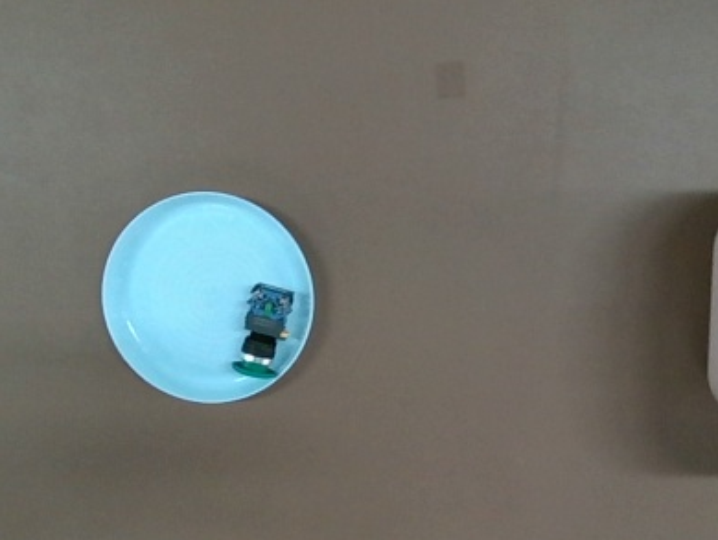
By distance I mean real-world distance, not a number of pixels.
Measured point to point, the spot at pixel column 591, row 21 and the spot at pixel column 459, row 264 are 23.1 cm apart.
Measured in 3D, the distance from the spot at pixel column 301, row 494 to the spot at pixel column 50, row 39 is 45.6 cm.
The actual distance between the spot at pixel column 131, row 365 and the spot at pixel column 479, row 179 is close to 34.5 cm.
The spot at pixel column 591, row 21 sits 60.3 cm from the camera.
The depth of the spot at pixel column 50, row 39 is 63.2 cm.
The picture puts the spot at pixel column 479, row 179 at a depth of 61.9 cm.
